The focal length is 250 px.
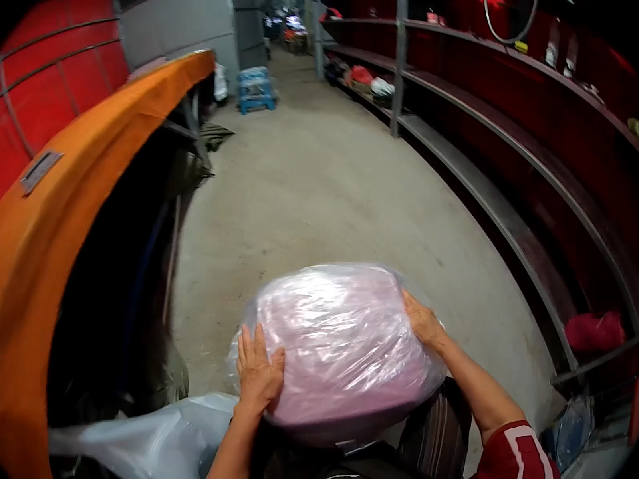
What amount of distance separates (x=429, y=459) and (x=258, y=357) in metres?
0.385

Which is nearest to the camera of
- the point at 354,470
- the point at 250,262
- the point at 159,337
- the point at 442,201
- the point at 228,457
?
the point at 228,457

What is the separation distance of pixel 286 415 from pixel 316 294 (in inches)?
8.65

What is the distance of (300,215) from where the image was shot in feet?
4.181

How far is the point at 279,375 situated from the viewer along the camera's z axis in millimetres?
346

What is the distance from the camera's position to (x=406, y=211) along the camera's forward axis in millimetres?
1310

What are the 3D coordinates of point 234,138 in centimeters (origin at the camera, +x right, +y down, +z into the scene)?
(-72.6, -89.2, 192.7)

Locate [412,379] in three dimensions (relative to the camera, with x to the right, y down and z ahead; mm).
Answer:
(160, 233, 343)

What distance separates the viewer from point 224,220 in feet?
4.219

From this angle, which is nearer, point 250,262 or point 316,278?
point 316,278

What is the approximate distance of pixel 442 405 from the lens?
353mm

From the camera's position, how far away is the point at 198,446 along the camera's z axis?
318 mm

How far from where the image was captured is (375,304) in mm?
414

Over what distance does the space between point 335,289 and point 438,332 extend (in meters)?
0.207

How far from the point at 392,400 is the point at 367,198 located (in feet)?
3.821

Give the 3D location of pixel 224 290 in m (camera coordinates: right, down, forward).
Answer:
(-0.425, 0.225, 1.022)

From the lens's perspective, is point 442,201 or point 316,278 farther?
point 442,201

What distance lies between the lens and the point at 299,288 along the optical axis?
442 millimetres

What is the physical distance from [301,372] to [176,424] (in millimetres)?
297

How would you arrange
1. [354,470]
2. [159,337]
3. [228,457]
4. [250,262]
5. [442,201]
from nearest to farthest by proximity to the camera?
[228,457] < [354,470] < [159,337] < [250,262] < [442,201]

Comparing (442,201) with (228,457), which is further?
(442,201)

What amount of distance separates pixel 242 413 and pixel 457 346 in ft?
1.227

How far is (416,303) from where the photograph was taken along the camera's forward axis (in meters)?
0.433
